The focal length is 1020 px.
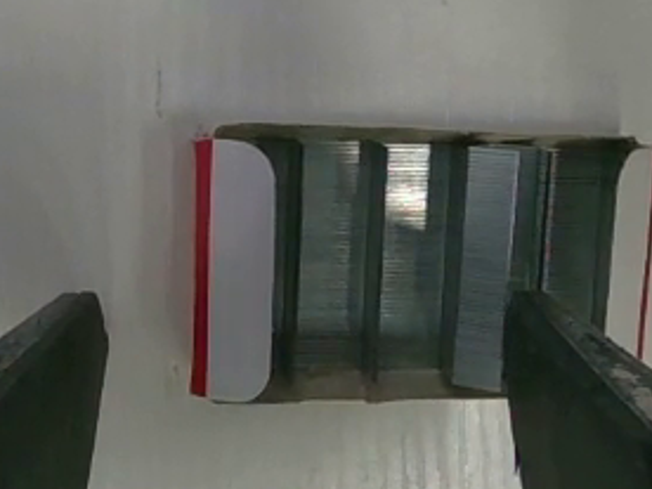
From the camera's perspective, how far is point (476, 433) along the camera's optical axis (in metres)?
0.170

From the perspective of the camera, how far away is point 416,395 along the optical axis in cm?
15.7

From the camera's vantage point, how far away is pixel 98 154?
15.0 centimetres

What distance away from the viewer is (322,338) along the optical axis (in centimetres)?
15.2

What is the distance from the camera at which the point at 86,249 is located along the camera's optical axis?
0.499 feet

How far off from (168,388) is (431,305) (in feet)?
0.138

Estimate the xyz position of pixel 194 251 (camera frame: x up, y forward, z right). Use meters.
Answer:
(-0.001, 0.155, -0.020)

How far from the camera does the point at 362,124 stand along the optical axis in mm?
156

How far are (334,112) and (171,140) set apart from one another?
25 mm

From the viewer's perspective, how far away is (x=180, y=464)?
0.161 meters

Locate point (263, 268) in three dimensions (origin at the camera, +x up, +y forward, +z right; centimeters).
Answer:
(-0.3, 14.8, -0.9)

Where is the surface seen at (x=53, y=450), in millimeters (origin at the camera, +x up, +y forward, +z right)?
(-23, 118, -31)

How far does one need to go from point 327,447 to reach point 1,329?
0.054 m

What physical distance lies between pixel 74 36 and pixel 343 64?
4.0cm

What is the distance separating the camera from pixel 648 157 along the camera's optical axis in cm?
16.3

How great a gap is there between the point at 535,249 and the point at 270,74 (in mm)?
48

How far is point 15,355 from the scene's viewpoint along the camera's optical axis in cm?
11.6
